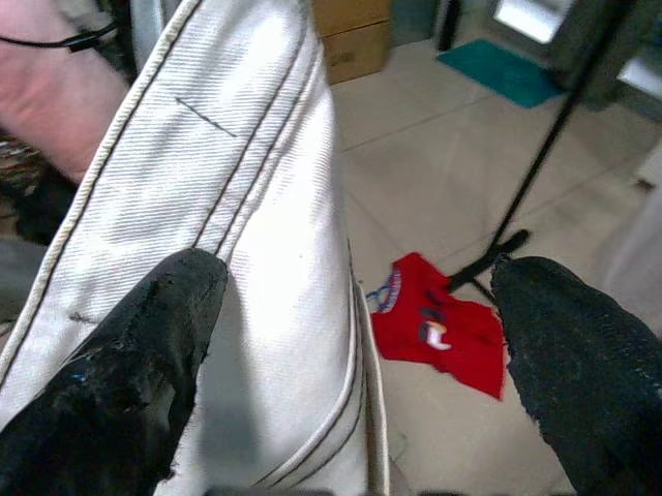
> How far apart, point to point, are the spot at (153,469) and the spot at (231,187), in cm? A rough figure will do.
Approximately 7cm.
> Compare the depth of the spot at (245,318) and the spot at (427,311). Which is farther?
The spot at (427,311).
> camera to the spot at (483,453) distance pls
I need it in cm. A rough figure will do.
Approximately 86cm.
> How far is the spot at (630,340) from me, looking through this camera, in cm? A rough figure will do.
Approximately 6cm.
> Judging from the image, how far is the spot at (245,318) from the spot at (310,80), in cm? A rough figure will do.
Approximately 7cm.
